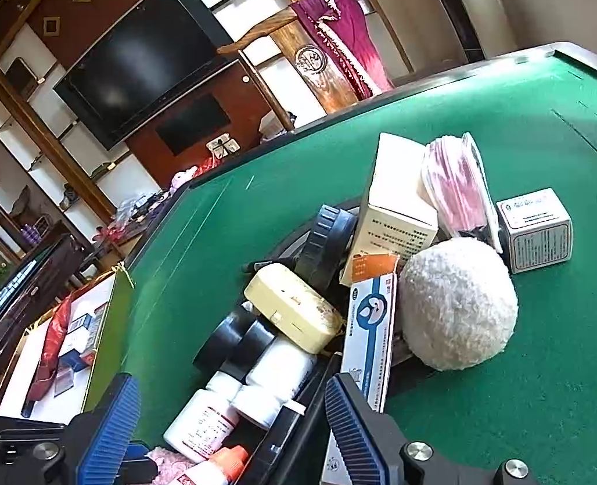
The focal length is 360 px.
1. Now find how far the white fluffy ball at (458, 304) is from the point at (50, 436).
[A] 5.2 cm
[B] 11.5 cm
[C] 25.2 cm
C
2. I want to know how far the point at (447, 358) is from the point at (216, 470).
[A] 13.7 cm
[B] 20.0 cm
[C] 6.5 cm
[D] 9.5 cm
A
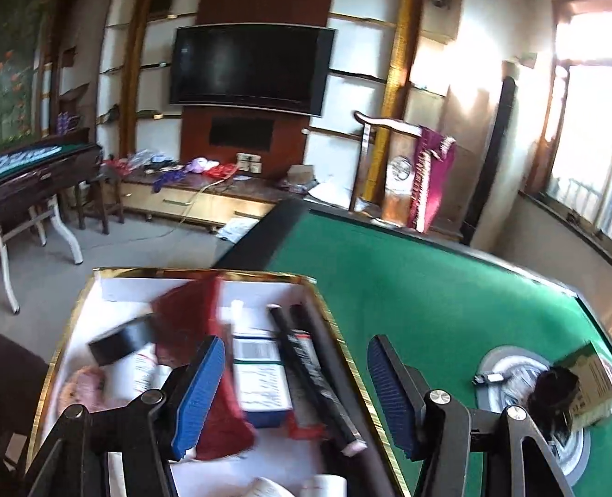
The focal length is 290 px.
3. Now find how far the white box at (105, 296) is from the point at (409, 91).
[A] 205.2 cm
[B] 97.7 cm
A
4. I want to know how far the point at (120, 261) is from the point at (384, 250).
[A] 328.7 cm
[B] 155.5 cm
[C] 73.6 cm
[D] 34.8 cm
B
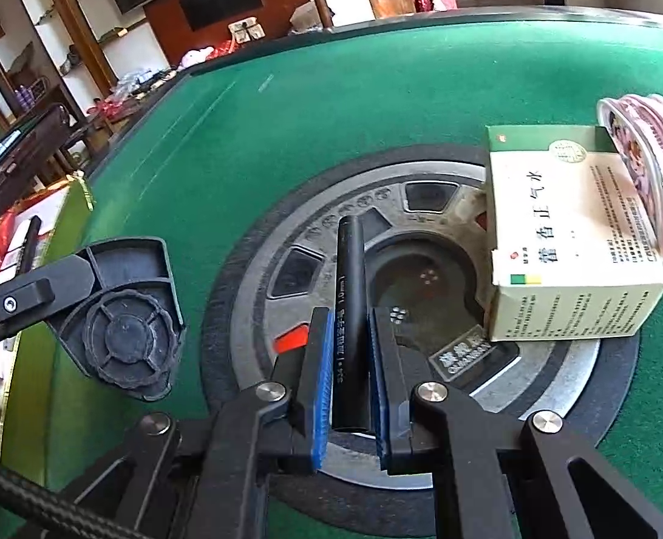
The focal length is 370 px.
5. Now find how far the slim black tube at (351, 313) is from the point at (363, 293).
1.2 cm
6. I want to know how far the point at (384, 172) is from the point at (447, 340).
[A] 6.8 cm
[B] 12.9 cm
B
